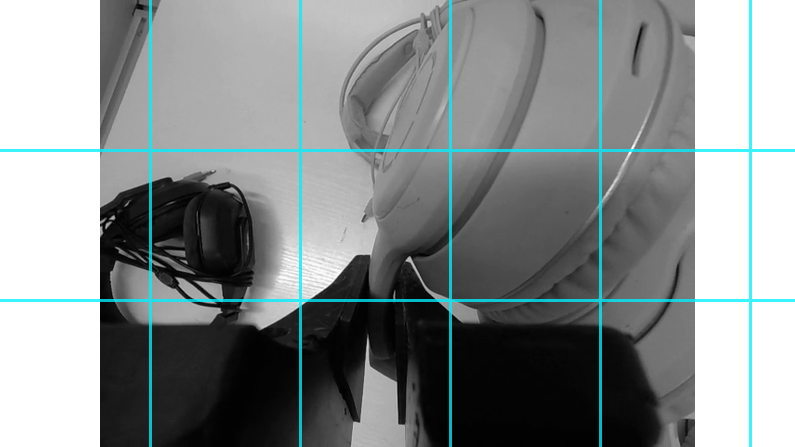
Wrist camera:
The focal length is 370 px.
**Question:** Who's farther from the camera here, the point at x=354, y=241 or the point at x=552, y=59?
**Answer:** The point at x=354, y=241.

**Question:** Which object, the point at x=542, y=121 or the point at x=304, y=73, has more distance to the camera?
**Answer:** The point at x=304, y=73.

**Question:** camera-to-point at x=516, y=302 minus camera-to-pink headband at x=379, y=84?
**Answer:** -29.6 centimetres.

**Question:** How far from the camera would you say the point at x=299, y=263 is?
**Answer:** 39.5 centimetres.

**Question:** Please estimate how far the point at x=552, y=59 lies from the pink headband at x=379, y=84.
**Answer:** 34.4 centimetres.

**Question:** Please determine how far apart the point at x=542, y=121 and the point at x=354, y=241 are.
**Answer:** 32.8 centimetres.

